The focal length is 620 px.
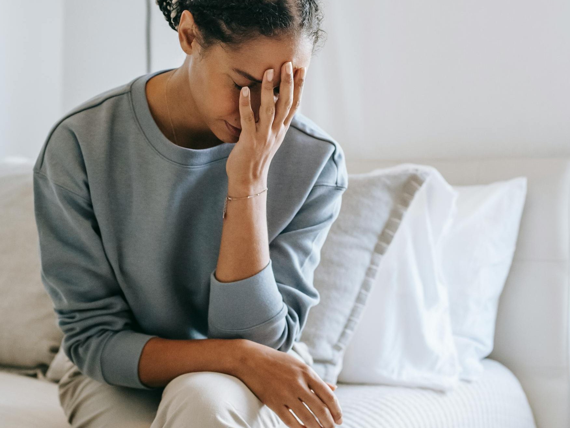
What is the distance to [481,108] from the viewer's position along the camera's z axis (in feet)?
5.38

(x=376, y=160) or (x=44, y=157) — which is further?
(x=376, y=160)

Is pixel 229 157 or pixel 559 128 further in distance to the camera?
pixel 559 128

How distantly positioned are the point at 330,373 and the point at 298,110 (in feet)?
3.30

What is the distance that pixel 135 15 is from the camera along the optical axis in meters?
2.39

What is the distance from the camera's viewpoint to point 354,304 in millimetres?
1288

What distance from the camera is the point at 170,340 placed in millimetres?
945

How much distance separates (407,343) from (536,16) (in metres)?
0.88

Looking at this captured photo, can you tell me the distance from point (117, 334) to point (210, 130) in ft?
1.25

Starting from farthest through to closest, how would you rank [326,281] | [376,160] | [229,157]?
[376,160], [326,281], [229,157]

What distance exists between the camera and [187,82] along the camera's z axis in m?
1.03

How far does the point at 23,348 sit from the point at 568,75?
58.2 inches

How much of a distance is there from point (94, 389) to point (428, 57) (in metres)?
1.23

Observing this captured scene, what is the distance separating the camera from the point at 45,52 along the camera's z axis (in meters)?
2.49

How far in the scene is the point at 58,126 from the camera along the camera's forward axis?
1.03 metres

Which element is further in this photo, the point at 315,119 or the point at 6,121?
the point at 6,121

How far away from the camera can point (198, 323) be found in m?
1.09

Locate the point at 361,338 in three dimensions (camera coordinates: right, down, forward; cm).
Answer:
(16, 27, 132)

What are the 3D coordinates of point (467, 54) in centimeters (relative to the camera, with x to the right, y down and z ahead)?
(49, -43, 165)

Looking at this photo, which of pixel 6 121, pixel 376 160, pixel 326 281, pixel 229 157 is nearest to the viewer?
pixel 229 157

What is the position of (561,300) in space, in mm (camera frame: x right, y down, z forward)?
(629, 198, 1404)

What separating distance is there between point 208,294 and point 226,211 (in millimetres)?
168

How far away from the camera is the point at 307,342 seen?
125 cm
